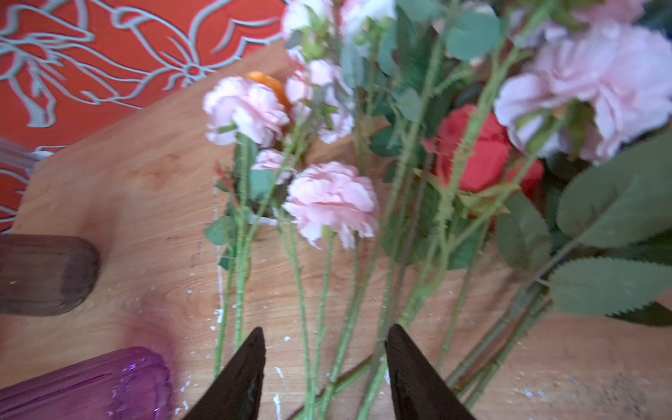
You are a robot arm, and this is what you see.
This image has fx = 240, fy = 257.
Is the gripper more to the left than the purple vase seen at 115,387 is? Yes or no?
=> No.
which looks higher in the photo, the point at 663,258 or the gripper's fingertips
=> The point at 663,258.
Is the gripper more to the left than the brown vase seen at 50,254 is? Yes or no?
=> No.
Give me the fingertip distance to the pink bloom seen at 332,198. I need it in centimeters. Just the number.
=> 9.8
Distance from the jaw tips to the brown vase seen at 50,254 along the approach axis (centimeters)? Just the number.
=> 18.8
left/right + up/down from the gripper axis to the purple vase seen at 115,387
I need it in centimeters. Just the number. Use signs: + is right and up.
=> [-19.0, -14.8]
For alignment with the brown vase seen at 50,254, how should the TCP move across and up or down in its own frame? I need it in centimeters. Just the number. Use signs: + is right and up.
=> [-36.1, -10.8]
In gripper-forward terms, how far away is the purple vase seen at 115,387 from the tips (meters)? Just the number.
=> 0.059
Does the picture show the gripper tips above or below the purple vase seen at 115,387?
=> Above.
